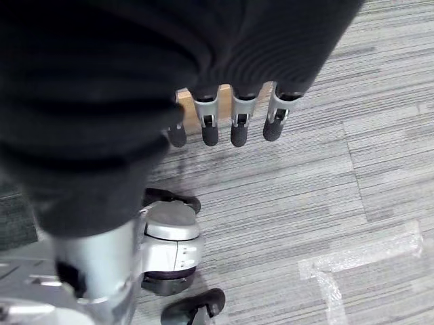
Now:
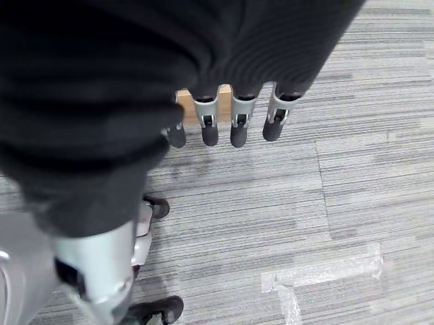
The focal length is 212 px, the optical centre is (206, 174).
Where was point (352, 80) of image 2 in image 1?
[376, 53]
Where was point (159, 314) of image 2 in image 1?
[204, 307]
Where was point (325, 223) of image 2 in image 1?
[360, 206]
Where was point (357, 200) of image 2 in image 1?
[391, 179]
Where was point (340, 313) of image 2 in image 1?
[382, 294]
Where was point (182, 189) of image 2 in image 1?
[210, 185]
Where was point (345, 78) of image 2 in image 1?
[368, 52]
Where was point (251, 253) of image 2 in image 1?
[286, 242]
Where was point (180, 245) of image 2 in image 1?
[215, 240]
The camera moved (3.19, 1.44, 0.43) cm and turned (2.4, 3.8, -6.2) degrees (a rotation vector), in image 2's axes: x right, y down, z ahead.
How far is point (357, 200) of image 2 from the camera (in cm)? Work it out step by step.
Match in image 1: (391, 179)
Lens distortion: small
Without the rotation = (391, 179) rotated by (-2.4, -3.8, 6.2) degrees = (366, 206)
Parallax in x = 366 − 357 = 9 px, too small to triangulate
Depth by eye ≈ 58.9 cm
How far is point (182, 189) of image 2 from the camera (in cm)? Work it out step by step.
Match in image 1: (210, 185)
Lens distortion: small
Without the rotation = (210, 185) rotated by (-2.4, -3.8, 6.2) degrees = (194, 194)
Parallax in x = 194 − 182 = 12 px
Pixels from centre = 194 − 206 = -12 px
Depth = (focal length × move right − pixels from centre × move ahead) ÷ parallax = (212 × 3.19 − (-12) × 0.43) ÷ 12 = (676.28 − (-5.16)) ÷ 12 = 681.44 ÷ 12 = 56.8 cm
